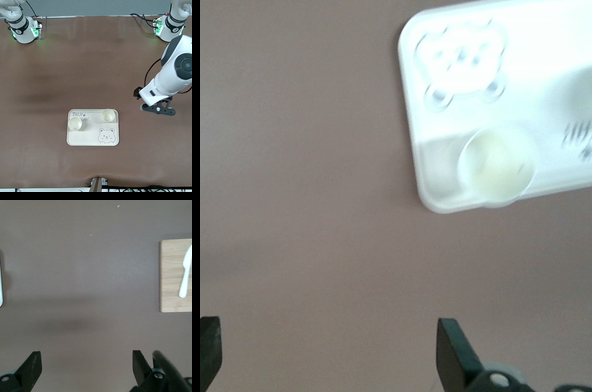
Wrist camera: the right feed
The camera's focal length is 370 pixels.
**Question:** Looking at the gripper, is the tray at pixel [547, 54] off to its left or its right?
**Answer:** Right

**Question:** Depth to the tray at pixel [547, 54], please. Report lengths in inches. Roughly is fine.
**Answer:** About 16 inches

